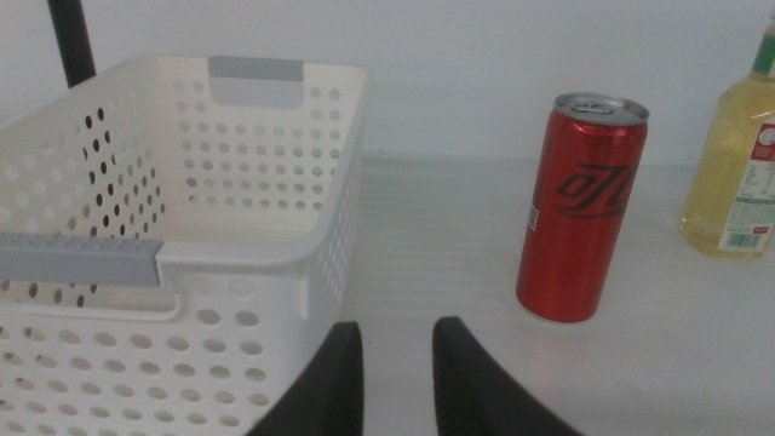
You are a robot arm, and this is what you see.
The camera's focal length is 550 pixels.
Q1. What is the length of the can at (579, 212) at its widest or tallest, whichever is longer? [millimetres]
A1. 149 mm.

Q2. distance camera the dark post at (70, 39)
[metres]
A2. 0.393 m.

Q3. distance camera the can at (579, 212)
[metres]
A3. 0.326 m.

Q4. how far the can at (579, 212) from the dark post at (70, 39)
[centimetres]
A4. 36.9 cm.

